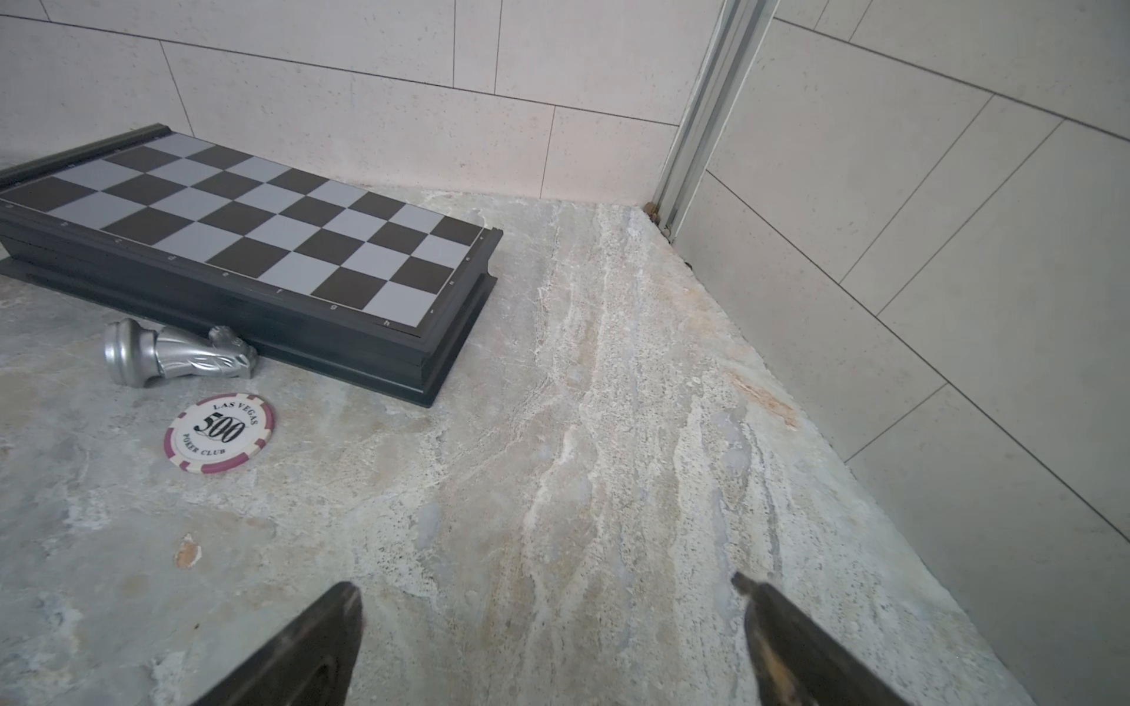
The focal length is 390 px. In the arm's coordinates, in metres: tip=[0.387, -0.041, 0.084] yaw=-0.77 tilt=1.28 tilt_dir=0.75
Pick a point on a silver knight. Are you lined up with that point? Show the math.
Silver knight: at (178, 353)
Where the gripper would land if lowered vertically: (505, 683)
Offset right in the image ≈ -0.164 m
Offset up in the image ≈ 0.111 m
Image right, in the arm's axes = (cos(yaw), sin(yaw)) = (cos(-0.77), sin(-0.77)) = (0.718, -0.696)
Image up, in the arm's axes = (-sin(yaw), cos(yaw)) = (0.696, 0.718)
Move = offset right × image right + offset up × image up = -0.164 × (0.718, -0.696) + 0.111 × (0.696, 0.718) = (-0.040, 0.194) m
Target = tip + move = (0.387, -0.041) + (-0.040, 0.194) = (0.347, 0.153) m
Length of the move = √((-0.040)² + 0.194²) = 0.198 m
Lined up (within 0.02 m)? 0.198 ≥ 0.02, so no
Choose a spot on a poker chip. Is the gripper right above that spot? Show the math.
Poker chip: at (219, 432)
Where the gripper would land if lowered vertically: (505, 683)
Offset right in the image ≈ -0.137 m
Offset up in the image ≈ 0.083 m
Image right, in the arm's axes = (cos(yaw), sin(yaw)) = (cos(-0.77), sin(-0.77)) = (0.718, -0.696)
Image up, in the arm's axes = (-sin(yaw), cos(yaw)) = (0.696, 0.718)
Move = offset right × image right + offset up × image up = -0.137 × (0.718, -0.696) + 0.083 × (0.696, 0.718) = (-0.041, 0.155) m
Target = tip + move = (0.387, -0.041) + (-0.041, 0.155) = (0.346, 0.114) m
Length of the move = √((-0.041)² + 0.155²) = 0.160 m
Lined up (within 0.02 m)? 0.160 ≥ 0.02, so no
